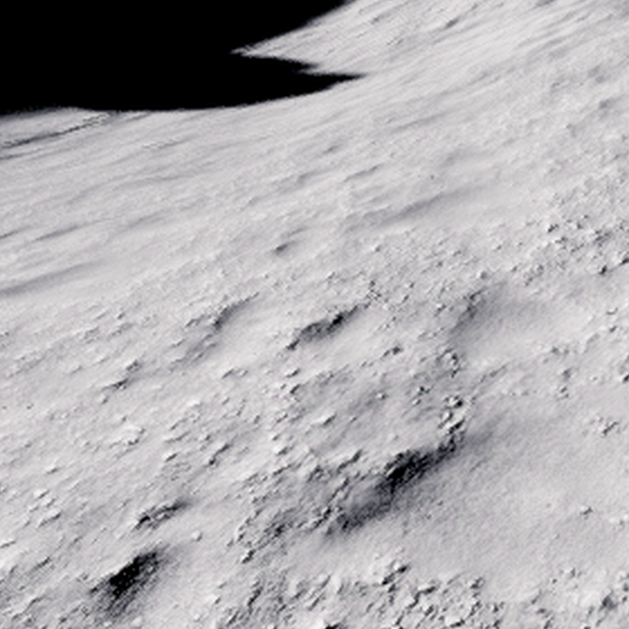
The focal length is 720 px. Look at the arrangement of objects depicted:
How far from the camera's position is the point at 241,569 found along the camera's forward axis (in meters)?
3.50

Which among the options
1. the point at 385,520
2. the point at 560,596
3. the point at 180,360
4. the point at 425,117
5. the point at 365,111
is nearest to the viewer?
the point at 560,596

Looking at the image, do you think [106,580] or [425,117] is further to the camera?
[425,117]

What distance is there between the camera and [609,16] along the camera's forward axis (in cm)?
1369

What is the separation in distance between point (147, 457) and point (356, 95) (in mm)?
11819

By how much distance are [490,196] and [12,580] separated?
5222 mm

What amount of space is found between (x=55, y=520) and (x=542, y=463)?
8.79ft

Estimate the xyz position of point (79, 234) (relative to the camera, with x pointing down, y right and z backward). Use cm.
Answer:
(-103, -289, -991)

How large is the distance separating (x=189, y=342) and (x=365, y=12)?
70.9 feet

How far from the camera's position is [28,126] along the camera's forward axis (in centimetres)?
2033

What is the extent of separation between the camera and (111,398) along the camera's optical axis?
214 inches

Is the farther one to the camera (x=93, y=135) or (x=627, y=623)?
(x=93, y=135)

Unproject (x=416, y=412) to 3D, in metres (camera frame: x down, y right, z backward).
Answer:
(0.57, 0.62, -4.20)

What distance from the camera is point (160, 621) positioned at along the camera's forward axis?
3.37 meters

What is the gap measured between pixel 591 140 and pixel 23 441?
623cm

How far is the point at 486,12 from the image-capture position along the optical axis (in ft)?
62.5

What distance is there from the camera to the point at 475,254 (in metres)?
5.94

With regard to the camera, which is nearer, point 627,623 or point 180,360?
point 627,623

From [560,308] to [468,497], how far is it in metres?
1.86

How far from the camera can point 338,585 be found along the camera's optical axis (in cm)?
324

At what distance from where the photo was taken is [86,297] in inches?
296

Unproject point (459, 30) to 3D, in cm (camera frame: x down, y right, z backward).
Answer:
(-752, 388, -1847)

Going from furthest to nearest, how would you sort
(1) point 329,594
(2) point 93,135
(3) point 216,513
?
(2) point 93,135 → (3) point 216,513 → (1) point 329,594
